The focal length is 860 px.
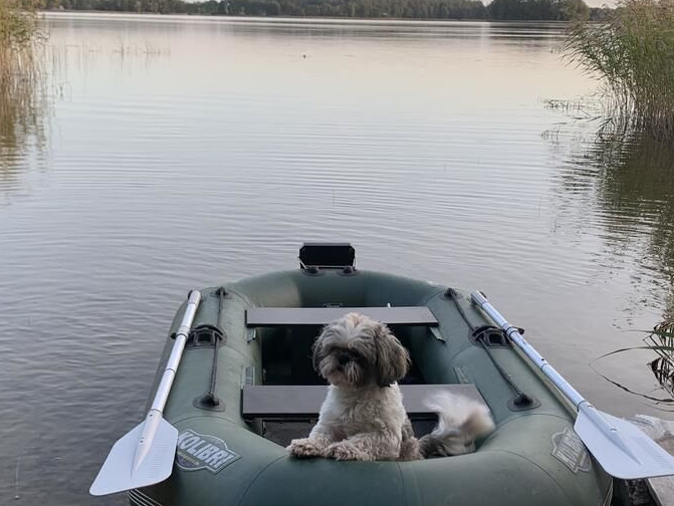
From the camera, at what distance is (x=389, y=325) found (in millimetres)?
5197

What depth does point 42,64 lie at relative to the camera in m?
20.2

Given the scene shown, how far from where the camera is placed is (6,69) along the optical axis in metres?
17.3

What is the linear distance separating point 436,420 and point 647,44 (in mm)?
11723

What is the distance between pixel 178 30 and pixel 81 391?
43.9 metres

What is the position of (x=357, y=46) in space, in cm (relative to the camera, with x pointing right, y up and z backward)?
(82, 849, -3577)

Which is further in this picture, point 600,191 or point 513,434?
point 600,191

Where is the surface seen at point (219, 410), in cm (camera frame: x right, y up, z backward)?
(-51, -68, -368)

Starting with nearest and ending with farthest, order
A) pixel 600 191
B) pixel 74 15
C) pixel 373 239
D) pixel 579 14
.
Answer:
pixel 373 239, pixel 600 191, pixel 579 14, pixel 74 15

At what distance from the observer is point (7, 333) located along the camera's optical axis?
596cm

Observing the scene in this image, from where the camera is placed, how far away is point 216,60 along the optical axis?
26.5 metres

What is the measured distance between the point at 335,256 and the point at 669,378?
2397mm

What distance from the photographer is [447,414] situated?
3726mm

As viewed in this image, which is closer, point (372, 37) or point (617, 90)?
point (617, 90)

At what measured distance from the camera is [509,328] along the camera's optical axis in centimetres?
481

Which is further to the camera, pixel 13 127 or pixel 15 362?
pixel 13 127

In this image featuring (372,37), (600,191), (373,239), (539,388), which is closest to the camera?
(539,388)

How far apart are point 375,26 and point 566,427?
6450 cm

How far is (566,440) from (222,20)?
240 ft

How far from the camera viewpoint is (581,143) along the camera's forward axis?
48.4 ft

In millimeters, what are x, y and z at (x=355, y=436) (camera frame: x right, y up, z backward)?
(70, -714, -3332)

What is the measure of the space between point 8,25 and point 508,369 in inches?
628

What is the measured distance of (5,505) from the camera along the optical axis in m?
3.98
